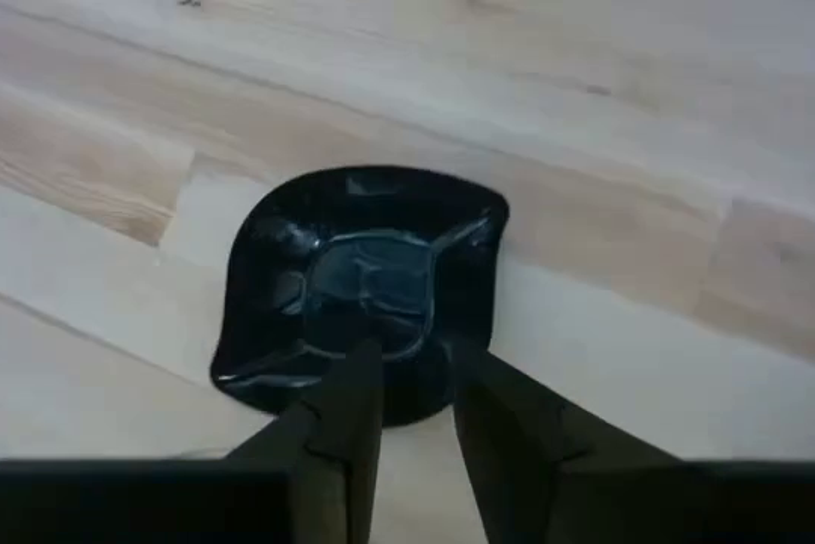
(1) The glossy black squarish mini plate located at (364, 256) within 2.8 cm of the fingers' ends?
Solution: no
